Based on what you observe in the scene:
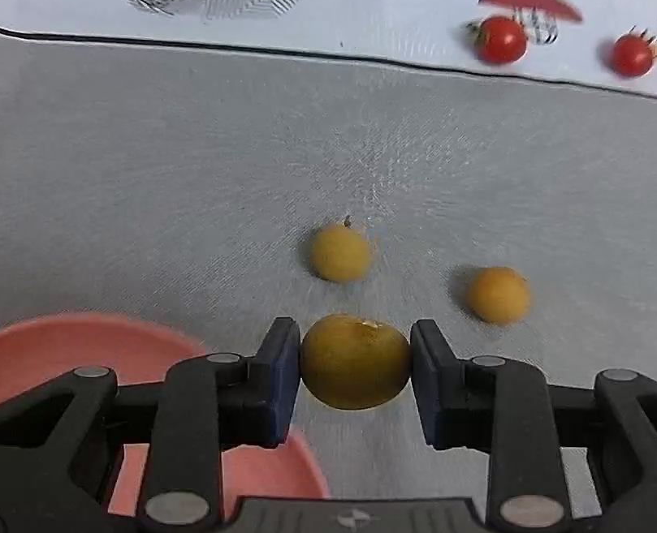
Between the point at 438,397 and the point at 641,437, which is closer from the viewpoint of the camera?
the point at 641,437

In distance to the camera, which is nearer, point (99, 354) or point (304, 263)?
point (99, 354)

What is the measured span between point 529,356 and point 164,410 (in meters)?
0.241

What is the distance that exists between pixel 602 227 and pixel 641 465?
28.5cm

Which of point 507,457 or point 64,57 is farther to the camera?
point 64,57

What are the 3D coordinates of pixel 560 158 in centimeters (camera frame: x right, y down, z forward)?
(13.7, -6.2, 33.5)

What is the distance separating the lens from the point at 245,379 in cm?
11.0

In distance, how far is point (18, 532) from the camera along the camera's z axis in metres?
0.056

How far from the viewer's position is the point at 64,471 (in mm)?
68

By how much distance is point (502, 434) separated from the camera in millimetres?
80

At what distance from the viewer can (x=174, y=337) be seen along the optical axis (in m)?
0.246

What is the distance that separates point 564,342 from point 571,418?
0.216 m

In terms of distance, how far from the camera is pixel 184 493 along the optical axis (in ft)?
0.221

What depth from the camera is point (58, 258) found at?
275mm

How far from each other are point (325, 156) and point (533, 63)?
0.157 metres

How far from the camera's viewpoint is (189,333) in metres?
0.276

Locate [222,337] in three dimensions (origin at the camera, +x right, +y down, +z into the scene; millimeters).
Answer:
(-49, 34, 278)

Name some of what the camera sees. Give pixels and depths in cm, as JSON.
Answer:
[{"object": "tomatoes", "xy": [501, 40], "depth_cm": 33.6}, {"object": "yellow fruit", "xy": [355, 361], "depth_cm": 13.3}, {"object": "grey bedsheet", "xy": [131, 172], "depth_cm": 29.7}]
